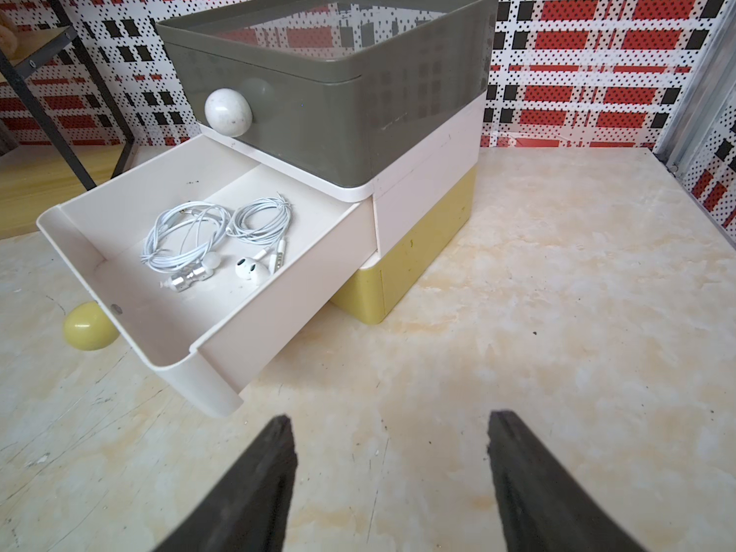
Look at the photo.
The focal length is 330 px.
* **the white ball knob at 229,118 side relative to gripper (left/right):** Left.
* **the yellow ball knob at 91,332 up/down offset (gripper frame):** Down 4.4 cm.
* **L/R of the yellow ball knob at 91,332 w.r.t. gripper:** Left.
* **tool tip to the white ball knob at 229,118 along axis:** 16.9 cm.
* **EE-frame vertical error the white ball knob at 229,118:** Up 6.3 cm.
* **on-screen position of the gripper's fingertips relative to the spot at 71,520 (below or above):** Above.
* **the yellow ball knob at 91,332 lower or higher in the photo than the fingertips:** Higher.
